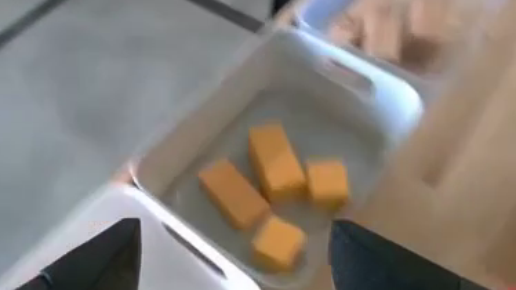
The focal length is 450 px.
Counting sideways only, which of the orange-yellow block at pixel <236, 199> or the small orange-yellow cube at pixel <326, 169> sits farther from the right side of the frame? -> the orange-yellow block
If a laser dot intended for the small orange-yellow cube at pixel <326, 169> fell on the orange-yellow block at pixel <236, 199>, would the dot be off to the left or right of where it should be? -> left
